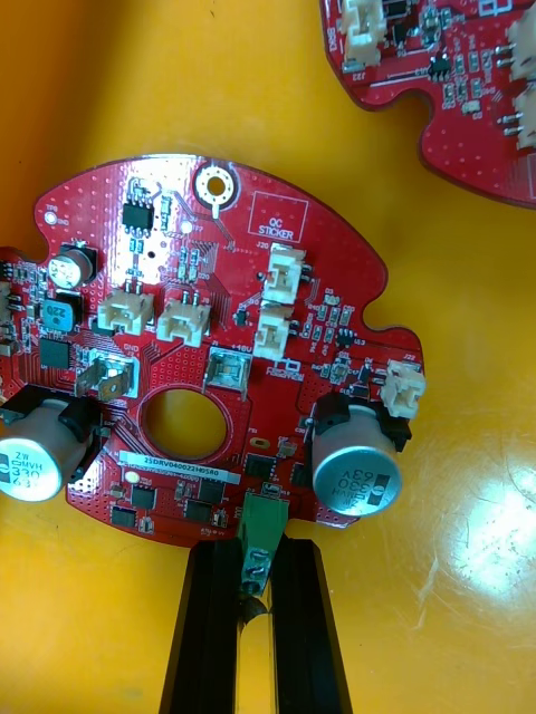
**Need depth of the round red circuit board seen at <223, 336> from the camera. (in m) Leave out the unit.**
0.086

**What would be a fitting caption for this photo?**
A black gripper closes on a green connector of a red circuit board on a yellow-orange surface.

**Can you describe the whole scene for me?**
A red circuit board with a central hole lies on a shiny yellow-orange surface, with white connectors and large silver capacitors on it. Black gripper jaws reach in from the bottom around a green part at the board's edge. Part of another red board shows in the top right corner.

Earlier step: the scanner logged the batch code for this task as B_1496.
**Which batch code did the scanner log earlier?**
The scanner logged batch code B_1496.

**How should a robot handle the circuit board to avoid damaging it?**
Grip gently, without bending or scraping components.

